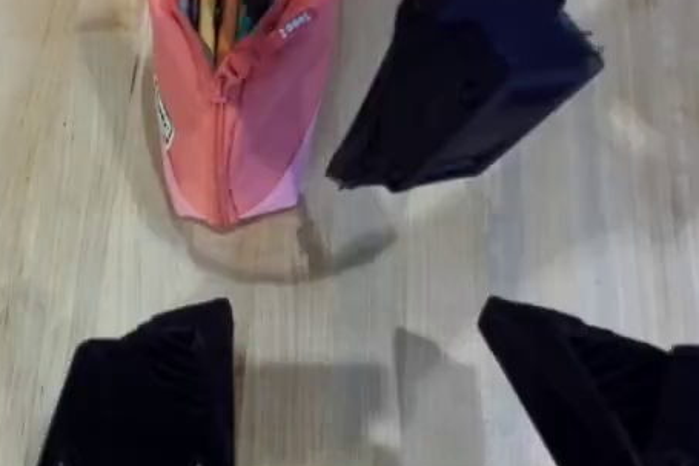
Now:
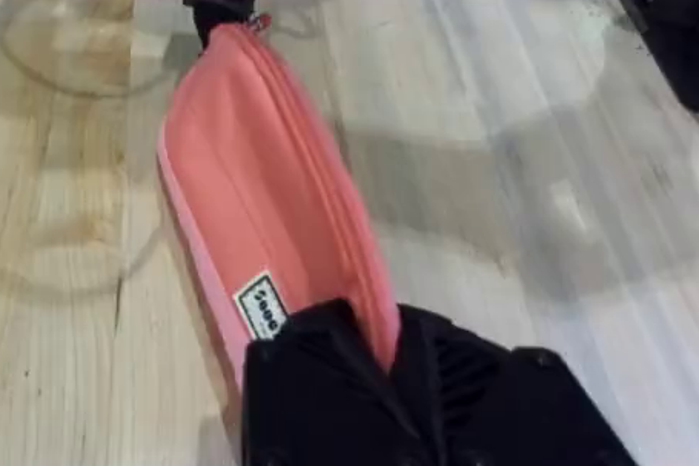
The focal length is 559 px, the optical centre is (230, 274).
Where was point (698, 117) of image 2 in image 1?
out of view
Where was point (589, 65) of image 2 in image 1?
out of view
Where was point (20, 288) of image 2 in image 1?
[63, 62]
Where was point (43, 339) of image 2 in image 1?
[78, 101]
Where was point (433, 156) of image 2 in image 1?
out of view
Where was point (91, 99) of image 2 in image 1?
out of view
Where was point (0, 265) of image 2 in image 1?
[49, 43]
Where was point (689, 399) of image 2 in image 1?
[588, 192]
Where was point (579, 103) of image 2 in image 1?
out of view
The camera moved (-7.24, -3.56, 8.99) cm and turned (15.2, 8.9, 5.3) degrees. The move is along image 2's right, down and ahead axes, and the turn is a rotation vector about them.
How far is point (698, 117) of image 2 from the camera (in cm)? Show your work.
Same point in image 1: out of view, so can't triangulate
Estimated depth ≈ 38.6 cm
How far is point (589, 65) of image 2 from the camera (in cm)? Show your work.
Same point in image 1: out of view, so can't triangulate
Estimated depth ≈ 40.4 cm
